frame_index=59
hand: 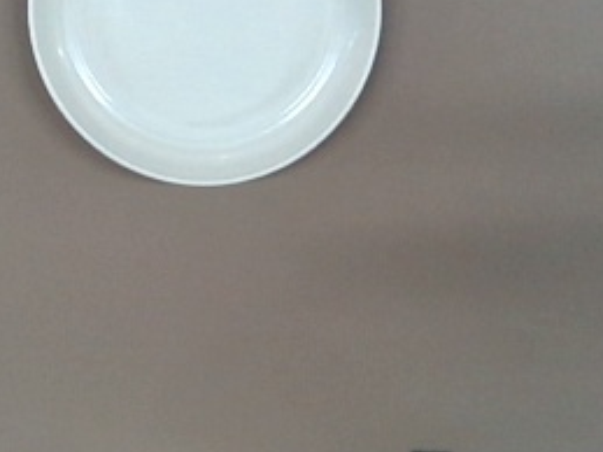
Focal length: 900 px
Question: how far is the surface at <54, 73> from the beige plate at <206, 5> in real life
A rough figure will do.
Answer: approx. 10 centimetres

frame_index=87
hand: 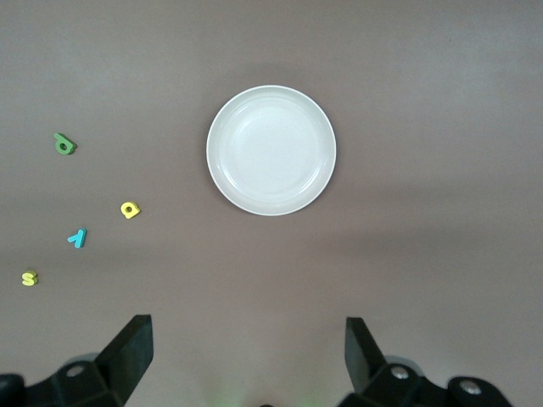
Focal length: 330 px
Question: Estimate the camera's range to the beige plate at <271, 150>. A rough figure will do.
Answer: approx. 52 centimetres

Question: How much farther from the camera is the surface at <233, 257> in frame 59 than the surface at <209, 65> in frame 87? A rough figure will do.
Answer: 8 centimetres

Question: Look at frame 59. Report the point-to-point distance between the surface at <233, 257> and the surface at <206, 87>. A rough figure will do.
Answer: approx. 11 centimetres

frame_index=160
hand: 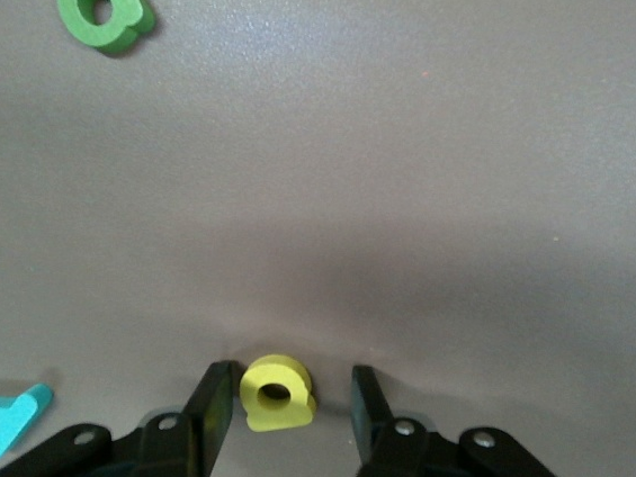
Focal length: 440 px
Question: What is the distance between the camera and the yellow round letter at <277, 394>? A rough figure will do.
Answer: approx. 16 centimetres

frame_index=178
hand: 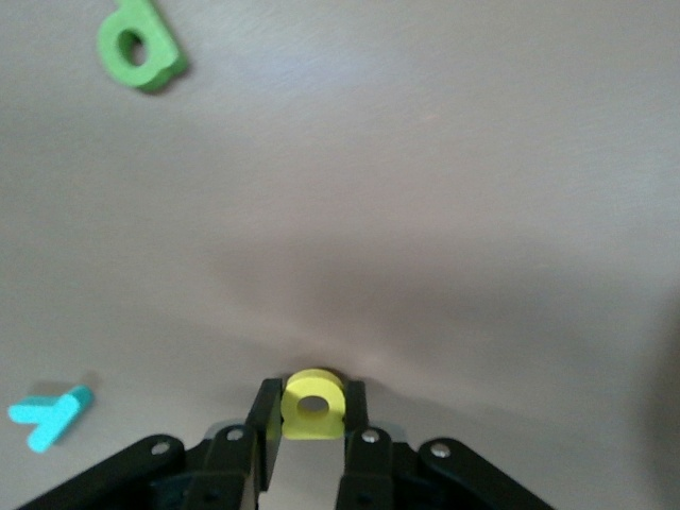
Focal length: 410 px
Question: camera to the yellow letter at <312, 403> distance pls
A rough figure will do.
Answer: approx. 16 centimetres

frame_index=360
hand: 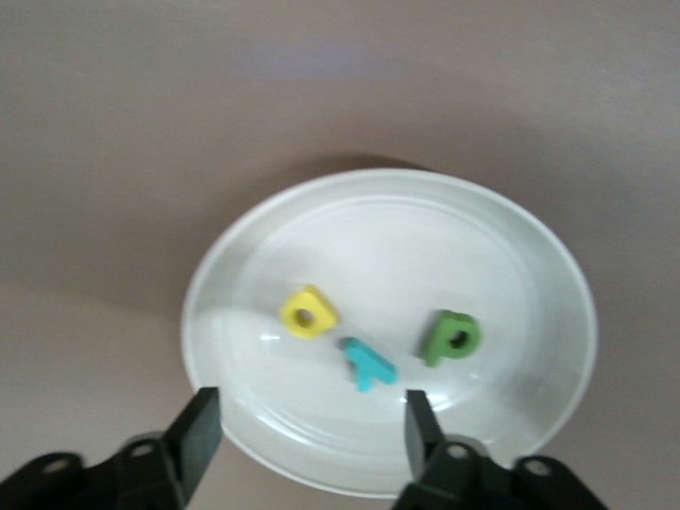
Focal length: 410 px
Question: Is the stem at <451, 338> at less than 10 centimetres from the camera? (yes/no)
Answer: no

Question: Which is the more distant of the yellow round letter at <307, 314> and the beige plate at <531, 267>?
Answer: the yellow round letter

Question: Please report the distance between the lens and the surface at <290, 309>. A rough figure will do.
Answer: approx. 21 centimetres

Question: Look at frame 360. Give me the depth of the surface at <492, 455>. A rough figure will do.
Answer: approx. 23 centimetres

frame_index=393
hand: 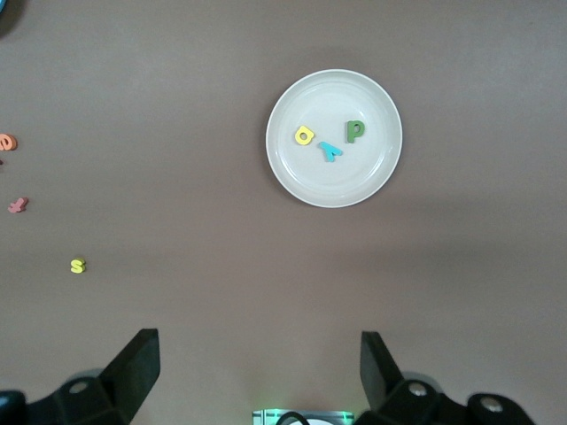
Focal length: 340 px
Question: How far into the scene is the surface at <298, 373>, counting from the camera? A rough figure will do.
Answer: approx. 64 centimetres

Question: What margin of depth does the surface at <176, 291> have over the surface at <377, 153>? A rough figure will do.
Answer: approx. 8 centimetres

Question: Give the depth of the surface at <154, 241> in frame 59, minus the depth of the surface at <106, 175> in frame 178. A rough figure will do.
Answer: 41 centimetres

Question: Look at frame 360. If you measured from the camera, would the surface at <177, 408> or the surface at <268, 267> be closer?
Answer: the surface at <268, 267>

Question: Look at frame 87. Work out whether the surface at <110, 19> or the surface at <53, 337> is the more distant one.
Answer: the surface at <53, 337>

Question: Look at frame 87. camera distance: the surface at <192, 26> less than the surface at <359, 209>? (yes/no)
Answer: yes

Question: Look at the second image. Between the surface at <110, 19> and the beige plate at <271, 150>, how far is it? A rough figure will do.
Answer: approx. 30 centimetres

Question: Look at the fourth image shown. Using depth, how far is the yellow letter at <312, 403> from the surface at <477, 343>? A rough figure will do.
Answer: approx. 7 centimetres

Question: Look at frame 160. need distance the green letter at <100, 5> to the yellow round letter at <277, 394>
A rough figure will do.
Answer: approx. 14 centimetres

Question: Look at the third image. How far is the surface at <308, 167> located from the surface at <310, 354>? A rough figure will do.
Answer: approx. 7 centimetres

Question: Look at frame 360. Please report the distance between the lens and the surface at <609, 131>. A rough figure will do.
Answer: approx. 17 centimetres

